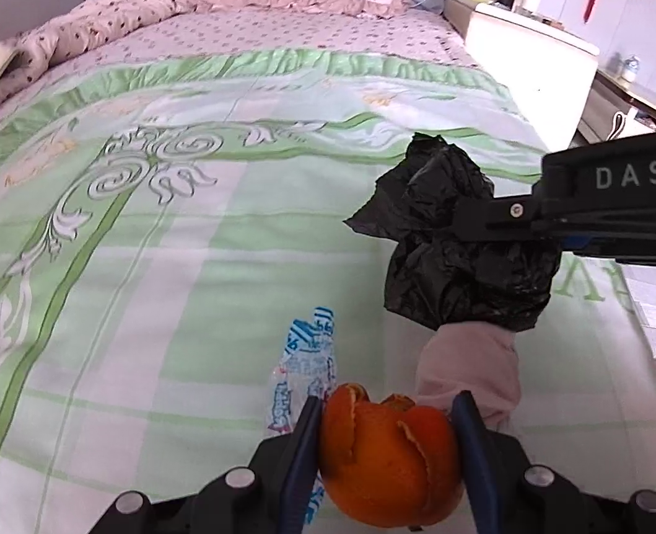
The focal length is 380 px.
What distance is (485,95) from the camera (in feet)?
1.74

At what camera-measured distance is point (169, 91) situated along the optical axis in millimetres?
527

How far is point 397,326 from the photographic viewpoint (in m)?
0.22

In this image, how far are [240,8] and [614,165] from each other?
159.8 cm

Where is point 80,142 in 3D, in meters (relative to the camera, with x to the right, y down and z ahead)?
(-0.332, -0.170, 0.407)

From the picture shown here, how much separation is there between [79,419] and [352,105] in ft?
1.43

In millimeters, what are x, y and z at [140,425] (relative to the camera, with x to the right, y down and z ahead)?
(-100, 77, 169)

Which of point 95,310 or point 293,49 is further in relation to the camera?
point 293,49

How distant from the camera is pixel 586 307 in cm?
22.5

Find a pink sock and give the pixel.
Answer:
(471,373)

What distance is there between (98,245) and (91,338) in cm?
9.3

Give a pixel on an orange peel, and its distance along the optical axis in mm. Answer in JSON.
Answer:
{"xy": [391, 463], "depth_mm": 89}

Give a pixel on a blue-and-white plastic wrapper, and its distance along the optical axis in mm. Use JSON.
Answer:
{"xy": [305, 370], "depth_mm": 141}

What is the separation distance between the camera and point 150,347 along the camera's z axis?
0.20 meters

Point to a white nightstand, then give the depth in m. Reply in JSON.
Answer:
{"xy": [530, 63], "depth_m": 0.957}

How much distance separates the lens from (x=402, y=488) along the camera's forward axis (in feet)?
0.28

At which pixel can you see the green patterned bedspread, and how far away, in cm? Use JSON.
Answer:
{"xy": [96, 237], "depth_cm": 27.4}

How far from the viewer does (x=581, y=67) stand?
36.03 inches

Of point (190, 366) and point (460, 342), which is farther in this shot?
point (190, 366)

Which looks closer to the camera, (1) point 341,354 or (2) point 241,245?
(1) point 341,354

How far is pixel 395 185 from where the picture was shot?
0.646 feet

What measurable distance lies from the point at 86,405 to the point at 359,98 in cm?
45.2

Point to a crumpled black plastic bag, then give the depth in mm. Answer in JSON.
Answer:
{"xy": [453, 243], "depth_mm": 153}
